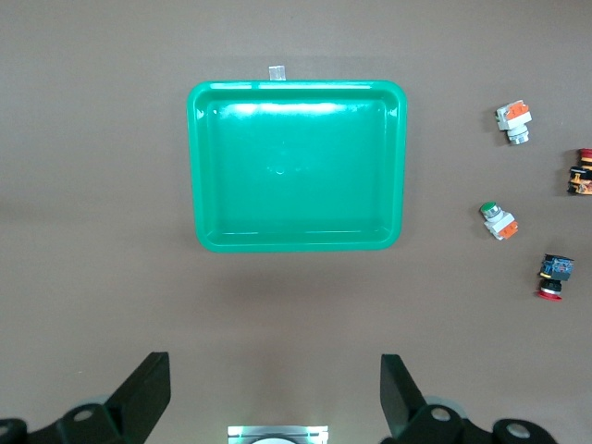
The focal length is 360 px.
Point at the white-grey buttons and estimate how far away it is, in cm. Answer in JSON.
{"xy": [498, 220], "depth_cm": 60.1}
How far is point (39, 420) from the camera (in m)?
0.684
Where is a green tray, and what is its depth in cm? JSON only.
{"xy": [296, 92], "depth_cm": 54.9}
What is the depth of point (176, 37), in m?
0.537
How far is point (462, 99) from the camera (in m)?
0.571
